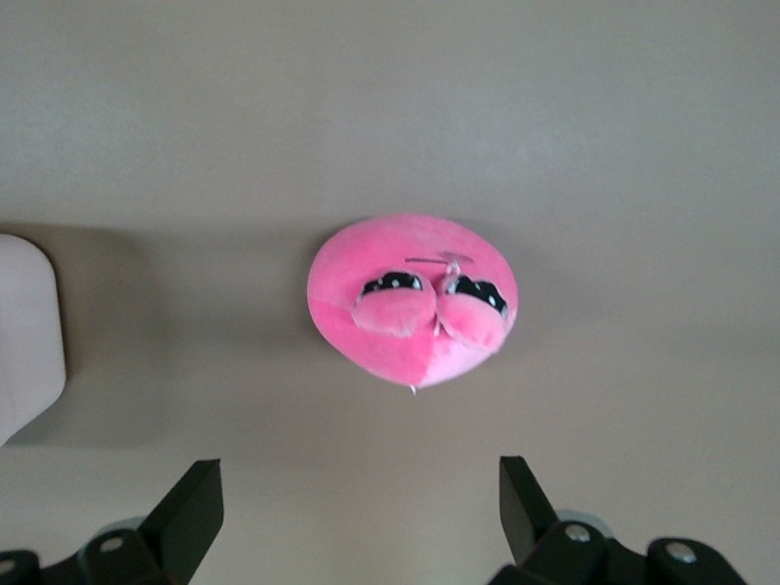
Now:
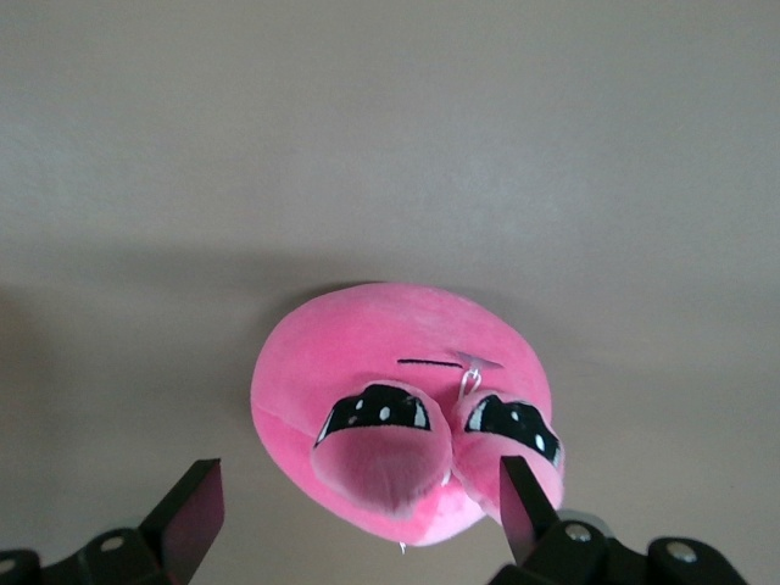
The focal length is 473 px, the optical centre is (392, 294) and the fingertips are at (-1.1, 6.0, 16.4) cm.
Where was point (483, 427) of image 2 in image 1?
[456, 291]
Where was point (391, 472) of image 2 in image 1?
[399, 311]
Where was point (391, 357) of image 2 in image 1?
[400, 257]
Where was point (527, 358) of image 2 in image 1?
[497, 262]
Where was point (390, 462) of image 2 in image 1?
[398, 306]
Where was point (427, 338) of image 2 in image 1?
[424, 246]
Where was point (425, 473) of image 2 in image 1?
[419, 311]
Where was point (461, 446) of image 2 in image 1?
[441, 301]
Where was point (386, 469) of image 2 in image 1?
[396, 310]
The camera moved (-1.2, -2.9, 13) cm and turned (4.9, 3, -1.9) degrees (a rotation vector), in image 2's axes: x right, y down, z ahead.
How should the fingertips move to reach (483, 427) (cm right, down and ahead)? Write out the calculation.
Match in image 1: (456, 291)
Lens distortion: small
Corrected for the turn = (456, 291) rotated by (-4.9, -3, 1.9) degrees = (430, 333)
Shift in y = 333 − 427 = -94 px
Pixels from centre = 333 − 294 = 39 px
Depth = (focal length × move down − pixels from centre × move ahead) ÷ shift = (473 × (-2.9) − 39 × 13) ÷ (-94) = (-1371.7 − 507) ÷ (-94) = -1878.7 ÷ (-94) = 20.0 cm
Right of the camera = (x − centre x) × depth ÷ focal length = (483 − 392) × 20.0 ÷ 473 = 3.8 cm
Down from the camera = (y − centre y) × depth ÷ focal length = (427 − 294) × 20.0 ÷ 473 = 5.6 cm
From the fingertips = (right, down, depth) − fingertips = (3.8, 5.6, 20.0) − (-1.1, 6.0, 16.4) = (4.9, -0.4, 3.6) cm
Would closing now pinch that exact spot? no
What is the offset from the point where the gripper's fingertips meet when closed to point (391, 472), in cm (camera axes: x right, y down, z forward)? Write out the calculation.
Match in image 1: (399, 311)
Lens distortion: small
Corrected for the turn = (399, 311) rotated by (-4.9, -3, 1.9) degrees = (373, 352)
Shift in y = 352 − 472 = -120 px
Pixels from centre = 352 − 294 = 58 px
Depth = (focal length × move down − pixels from centre × move ahead) ÷ shift = (473 × (-2.9) − 58 × 13) ÷ (-120) = (-1371.7 − 754) ÷ (-120) = -2125.7 ÷ (-120) = 17.7 cm
Right of the camera = (x − centre x) × depth ÷ focal length = (391 − 392) × 17.7 ÷ 473 = 0.0 cm
Down from the camera = (y − centre y) × depth ÷ focal length = (472 − 294) × 17.7 ÷ 473 = 6.7 cm
From the fingertips = (right, down, depth) − fingertips = (0.0, 6.7, 17.7) − (-1.1, 6.0, 16.4) = (1.1, 0.7, 1.3) cm
Would closing now pinch that exact spot? maybe
